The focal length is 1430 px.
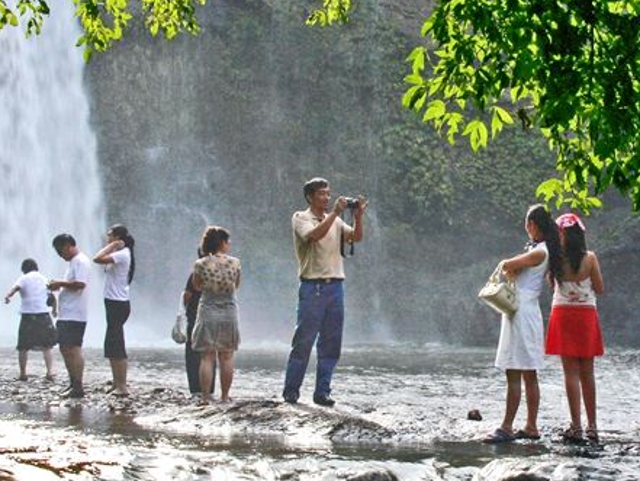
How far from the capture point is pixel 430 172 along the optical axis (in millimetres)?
41832

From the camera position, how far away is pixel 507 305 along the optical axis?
11817 mm

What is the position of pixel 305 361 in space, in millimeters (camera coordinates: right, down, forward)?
(-128, 1133, 13543)

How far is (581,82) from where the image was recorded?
637 cm

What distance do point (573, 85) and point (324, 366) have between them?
7.58m

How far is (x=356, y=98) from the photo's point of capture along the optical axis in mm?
42300

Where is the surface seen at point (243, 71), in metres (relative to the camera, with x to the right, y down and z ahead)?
(-2.21, -4.90, 41.96)

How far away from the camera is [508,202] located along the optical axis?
41.5 metres

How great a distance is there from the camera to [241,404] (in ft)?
43.5

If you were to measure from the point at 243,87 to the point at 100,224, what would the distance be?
6379 mm

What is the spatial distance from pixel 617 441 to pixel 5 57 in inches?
1090

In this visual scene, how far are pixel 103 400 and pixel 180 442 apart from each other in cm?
366

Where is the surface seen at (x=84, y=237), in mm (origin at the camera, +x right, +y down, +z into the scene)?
(-6083, -78, 37901)

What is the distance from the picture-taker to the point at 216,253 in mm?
13893

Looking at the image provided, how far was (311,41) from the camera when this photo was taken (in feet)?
139

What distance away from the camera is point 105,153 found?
3991cm
